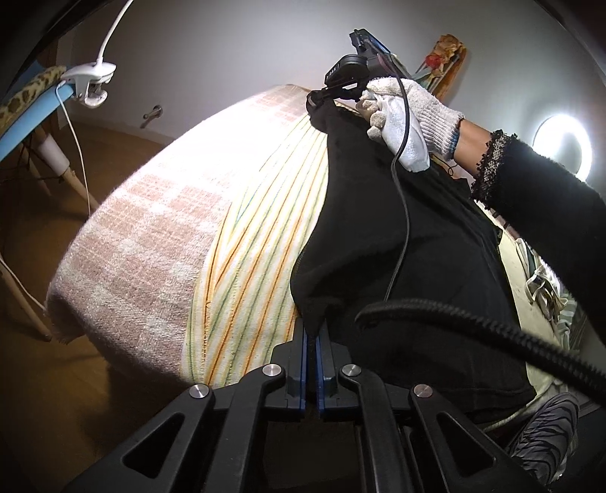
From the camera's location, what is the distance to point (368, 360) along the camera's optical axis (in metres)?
0.142

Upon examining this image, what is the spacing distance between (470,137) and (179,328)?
0.347m

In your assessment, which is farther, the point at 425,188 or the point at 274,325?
the point at 425,188

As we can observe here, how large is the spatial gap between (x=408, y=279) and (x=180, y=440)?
0.200 meters

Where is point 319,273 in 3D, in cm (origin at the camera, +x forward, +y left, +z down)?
(16.3, -1.0, 0.9)

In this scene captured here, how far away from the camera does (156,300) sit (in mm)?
117

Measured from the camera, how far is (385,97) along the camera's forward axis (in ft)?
0.805

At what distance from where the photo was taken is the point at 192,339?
11.5 cm

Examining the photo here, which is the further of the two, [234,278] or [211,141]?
[211,141]

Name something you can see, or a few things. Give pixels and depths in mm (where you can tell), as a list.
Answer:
- blue chair [27,121]
- white clip lamp [94,69]
- black garment [398,247]: 211 mm
- black cable [474,315]
- ring light [561,148]
- pink checked blanket [152,235]: 136 mm

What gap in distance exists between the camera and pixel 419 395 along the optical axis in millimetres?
62

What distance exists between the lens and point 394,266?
0.196 m

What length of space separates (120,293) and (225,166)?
0.147 meters

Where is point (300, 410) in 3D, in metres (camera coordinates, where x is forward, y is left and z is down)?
(0.064, 0.002, 0.049)

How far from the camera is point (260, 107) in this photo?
30.7 cm

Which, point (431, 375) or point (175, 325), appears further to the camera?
point (431, 375)

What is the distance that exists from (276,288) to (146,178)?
0.491 feet

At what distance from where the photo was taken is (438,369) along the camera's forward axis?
5.86 inches
